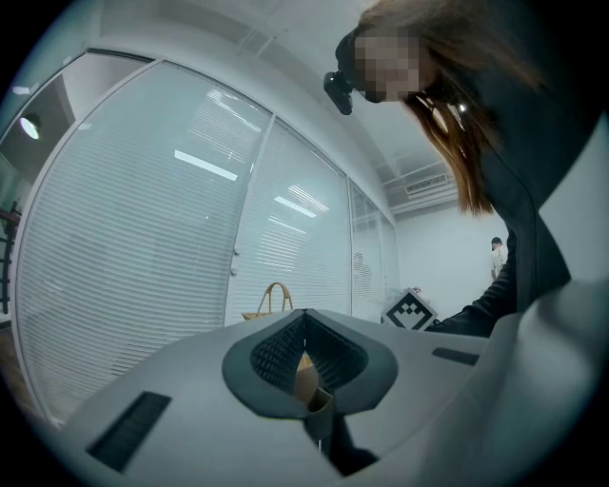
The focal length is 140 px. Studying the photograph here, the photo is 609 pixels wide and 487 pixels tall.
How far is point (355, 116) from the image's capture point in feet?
6.03

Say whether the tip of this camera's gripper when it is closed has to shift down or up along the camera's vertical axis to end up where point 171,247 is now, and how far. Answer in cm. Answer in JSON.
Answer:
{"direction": "up", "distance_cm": 3.0}

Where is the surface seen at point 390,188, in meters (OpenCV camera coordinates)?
(2.126, -1.321, 3.123)

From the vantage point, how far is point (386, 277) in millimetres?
2071

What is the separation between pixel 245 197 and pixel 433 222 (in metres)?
3.68

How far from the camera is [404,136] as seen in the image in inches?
77.46

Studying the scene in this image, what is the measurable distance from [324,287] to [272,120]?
1387 mm

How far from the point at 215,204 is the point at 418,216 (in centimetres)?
379.2

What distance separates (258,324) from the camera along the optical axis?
0.270ft

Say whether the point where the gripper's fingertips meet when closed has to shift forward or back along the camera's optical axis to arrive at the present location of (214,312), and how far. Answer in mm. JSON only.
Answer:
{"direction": "forward", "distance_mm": 432}

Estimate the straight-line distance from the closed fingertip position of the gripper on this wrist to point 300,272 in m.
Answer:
0.81

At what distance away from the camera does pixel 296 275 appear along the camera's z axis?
88.7cm

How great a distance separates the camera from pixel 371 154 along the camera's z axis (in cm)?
246.3

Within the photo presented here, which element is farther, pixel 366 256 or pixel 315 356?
pixel 366 256

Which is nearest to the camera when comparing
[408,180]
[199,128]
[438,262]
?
[199,128]

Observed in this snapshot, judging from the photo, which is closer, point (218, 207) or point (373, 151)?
point (218, 207)

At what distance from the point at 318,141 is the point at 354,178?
0.73 meters

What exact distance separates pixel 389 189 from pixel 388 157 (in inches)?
36.19

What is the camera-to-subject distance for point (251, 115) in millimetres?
812

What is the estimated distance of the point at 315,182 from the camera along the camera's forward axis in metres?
1.18

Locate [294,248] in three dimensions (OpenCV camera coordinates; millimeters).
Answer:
(-64, 42, 912)

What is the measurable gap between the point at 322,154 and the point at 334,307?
146.0cm

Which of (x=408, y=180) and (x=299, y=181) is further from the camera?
(x=408, y=180)

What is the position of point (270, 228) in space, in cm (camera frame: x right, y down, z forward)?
(-19.5, -7.7, 81.4)

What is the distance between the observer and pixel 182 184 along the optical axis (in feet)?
1.67

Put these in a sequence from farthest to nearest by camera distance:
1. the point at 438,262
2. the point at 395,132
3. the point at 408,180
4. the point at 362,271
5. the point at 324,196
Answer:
the point at 408,180
the point at 438,262
the point at 395,132
the point at 362,271
the point at 324,196

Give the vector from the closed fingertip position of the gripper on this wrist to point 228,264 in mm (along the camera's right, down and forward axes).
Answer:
(-363, 54, 515)
